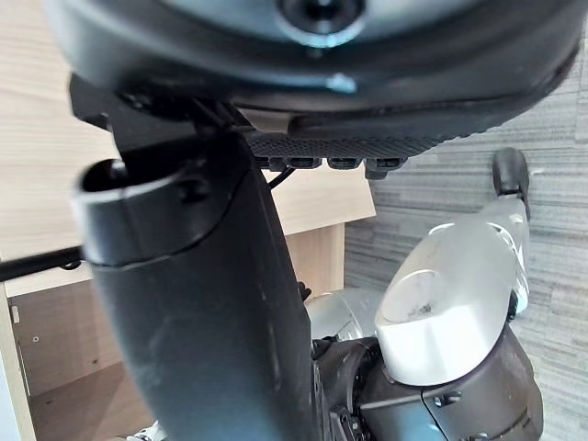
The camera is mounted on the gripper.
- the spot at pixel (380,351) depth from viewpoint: 19.4 centimetres
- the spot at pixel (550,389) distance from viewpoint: 67.0 centimetres
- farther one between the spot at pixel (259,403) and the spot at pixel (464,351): the spot at pixel (464,351)
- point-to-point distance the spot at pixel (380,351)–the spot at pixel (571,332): 73.0 centimetres
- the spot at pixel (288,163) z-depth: 10.7 centimetres
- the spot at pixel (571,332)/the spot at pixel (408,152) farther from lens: the spot at pixel (571,332)
